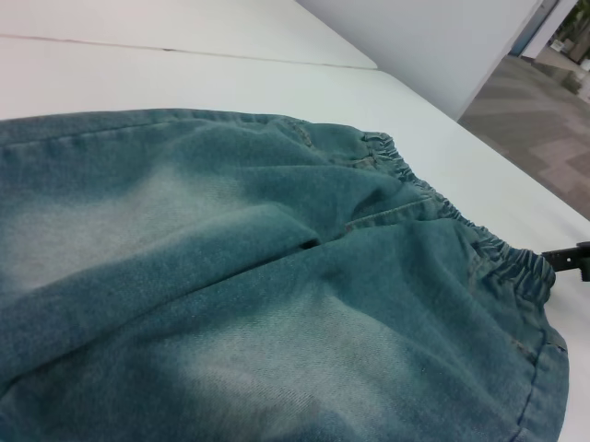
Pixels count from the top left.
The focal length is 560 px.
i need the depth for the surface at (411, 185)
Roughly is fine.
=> roughly 0.50 m
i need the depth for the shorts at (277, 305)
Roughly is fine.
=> roughly 0.31 m
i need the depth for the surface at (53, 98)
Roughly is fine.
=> roughly 0.40 m
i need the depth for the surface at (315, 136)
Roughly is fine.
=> roughly 0.52 m
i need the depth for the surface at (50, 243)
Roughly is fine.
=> roughly 0.29 m
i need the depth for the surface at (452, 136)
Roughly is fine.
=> roughly 0.81 m
